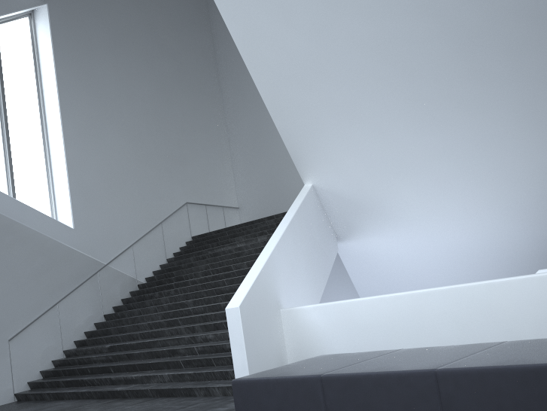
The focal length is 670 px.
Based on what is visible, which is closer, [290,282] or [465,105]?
[465,105]

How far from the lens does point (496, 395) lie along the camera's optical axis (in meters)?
4.86

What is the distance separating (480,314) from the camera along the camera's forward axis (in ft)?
29.3

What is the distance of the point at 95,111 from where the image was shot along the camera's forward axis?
1813cm

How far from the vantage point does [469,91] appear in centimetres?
1070

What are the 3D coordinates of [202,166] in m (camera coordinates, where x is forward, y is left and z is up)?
(22.54, 2.41, 1.30)

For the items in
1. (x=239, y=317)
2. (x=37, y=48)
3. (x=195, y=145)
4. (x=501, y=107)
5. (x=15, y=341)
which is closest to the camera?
(x=239, y=317)

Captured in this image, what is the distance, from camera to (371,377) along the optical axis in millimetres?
5586

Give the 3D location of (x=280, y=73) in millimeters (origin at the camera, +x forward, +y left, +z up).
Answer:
(12562, -128, 2480)

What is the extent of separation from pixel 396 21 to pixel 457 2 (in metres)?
1.06

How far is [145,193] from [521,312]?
12976 millimetres

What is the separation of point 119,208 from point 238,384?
12296mm

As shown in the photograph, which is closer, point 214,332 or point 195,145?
point 214,332

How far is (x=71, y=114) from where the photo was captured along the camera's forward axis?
17242 millimetres

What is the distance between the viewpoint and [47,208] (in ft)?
54.7

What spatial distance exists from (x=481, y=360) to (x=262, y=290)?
574cm

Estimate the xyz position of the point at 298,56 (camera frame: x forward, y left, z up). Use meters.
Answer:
(11.93, -0.44, 2.66)

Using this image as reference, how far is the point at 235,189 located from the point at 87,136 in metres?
7.70

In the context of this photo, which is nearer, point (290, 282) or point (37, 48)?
point (290, 282)

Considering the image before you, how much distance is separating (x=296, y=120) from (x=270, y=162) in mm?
9672

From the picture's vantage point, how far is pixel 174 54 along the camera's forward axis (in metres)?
22.4

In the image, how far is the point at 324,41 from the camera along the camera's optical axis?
11.3 m

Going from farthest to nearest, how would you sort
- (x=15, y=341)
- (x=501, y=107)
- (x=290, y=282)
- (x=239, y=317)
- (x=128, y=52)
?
(x=128, y=52) → (x=15, y=341) → (x=290, y=282) → (x=501, y=107) → (x=239, y=317)
